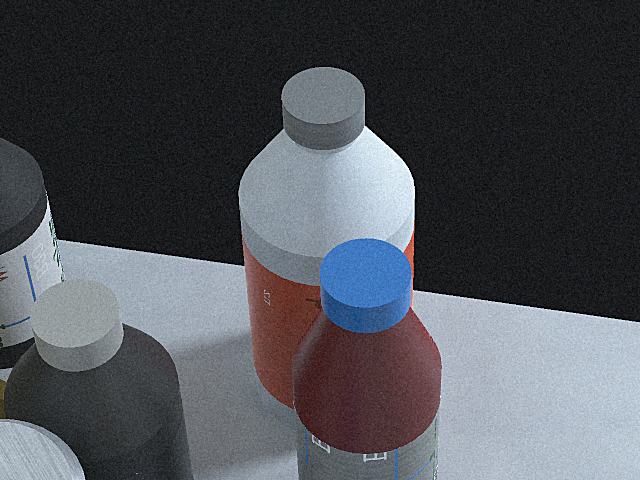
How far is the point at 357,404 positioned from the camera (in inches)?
21.79

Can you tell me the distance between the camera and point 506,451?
685 mm

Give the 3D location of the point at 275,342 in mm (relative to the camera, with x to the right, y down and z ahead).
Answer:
(-18, 41, 657)

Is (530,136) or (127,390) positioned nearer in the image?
(127,390)

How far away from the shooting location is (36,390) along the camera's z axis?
0.57 metres

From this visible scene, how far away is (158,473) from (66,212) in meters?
0.74

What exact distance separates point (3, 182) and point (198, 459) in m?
0.14

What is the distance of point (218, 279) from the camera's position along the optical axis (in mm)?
752

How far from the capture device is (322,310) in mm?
556

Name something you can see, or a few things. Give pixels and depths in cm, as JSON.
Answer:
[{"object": "bottle", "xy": [366, 373], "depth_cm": 54.8}]

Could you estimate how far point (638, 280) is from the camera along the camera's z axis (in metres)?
1.23

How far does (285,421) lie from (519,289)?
0.60 metres

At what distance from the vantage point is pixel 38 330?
552mm

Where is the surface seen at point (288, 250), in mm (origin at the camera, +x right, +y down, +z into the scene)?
(-12, 4, 609)

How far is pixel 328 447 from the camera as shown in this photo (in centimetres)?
57.3

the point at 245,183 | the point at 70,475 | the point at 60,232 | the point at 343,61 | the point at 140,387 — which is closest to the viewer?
the point at 70,475

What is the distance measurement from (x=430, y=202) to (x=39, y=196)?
1.887 feet

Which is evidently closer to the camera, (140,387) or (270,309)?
(140,387)
